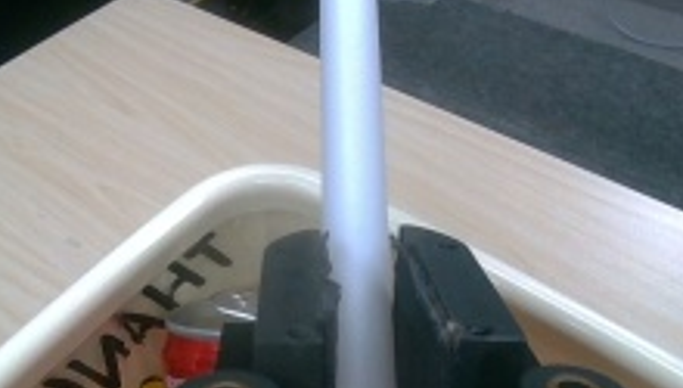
depth at the spot at pixel (82,237) (millimeters): 361
camera range to the spot at pixel (485,20) (millimeters): 1654
can see the white tube: Yes
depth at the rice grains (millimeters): No rice grains in view
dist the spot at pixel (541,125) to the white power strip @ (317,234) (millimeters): No white power strip in this image
